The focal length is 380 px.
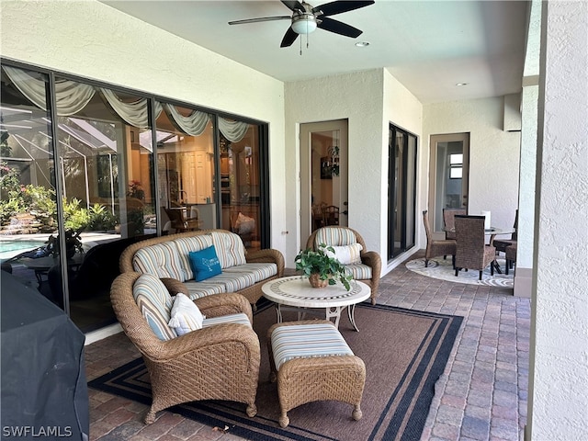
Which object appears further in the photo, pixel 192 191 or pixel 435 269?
pixel 435 269

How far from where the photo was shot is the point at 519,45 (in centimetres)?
448

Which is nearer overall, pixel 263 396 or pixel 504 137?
pixel 263 396

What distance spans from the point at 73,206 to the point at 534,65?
197 inches

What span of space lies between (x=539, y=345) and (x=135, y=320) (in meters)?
1.99

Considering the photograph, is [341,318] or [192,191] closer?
[341,318]

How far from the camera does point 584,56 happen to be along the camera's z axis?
144 cm

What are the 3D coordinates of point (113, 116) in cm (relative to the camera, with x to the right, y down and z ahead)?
(-181, -104, 379)

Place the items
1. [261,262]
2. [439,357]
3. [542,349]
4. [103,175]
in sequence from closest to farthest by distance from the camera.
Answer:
[542,349] → [439,357] → [103,175] → [261,262]

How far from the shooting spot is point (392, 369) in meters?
2.92

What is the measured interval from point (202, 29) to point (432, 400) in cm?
401

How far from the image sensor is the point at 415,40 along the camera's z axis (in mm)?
4320

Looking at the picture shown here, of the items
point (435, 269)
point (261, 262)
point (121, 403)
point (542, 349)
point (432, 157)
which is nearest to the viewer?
point (542, 349)

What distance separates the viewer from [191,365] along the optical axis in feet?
7.34

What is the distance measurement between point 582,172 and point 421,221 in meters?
6.90

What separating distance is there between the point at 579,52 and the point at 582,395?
1330 millimetres

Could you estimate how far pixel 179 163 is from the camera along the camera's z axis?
4633 mm

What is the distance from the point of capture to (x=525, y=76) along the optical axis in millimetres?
4613

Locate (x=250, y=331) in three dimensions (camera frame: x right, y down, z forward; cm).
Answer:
(-27, 68, 234)

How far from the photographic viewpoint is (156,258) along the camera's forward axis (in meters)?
3.69

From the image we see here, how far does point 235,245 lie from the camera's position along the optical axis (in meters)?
4.79

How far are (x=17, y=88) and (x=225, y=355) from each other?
104 inches

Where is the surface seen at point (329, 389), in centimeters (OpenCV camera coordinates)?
(21, 100, 224)
